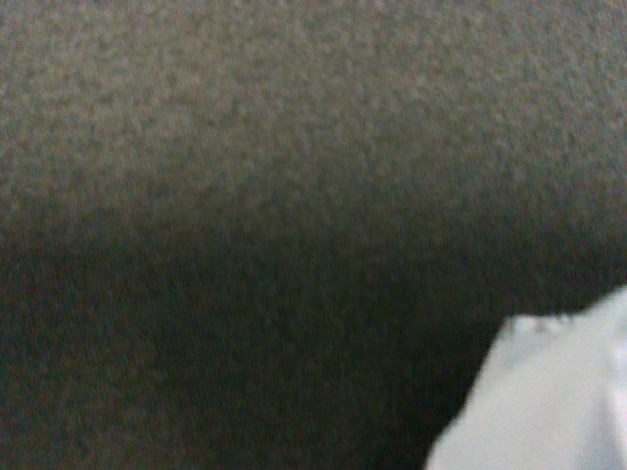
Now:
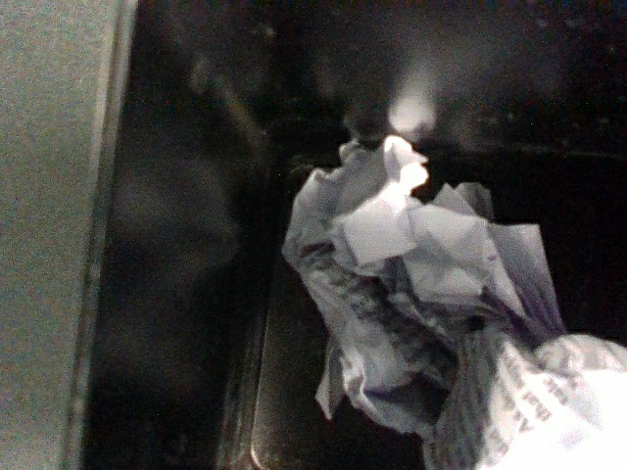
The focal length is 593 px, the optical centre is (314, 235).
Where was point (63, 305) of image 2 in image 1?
out of view
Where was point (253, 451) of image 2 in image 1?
out of view
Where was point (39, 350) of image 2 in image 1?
out of view
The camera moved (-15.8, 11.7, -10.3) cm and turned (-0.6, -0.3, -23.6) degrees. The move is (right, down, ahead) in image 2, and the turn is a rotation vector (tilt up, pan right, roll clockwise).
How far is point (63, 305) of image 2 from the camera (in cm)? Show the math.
Match in image 1: out of view, so can't triangulate
Estimated depth ≈ 17.8 cm
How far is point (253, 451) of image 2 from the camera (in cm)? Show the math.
Match in image 1: out of view, so can't triangulate
Estimated depth ≈ 17.4 cm
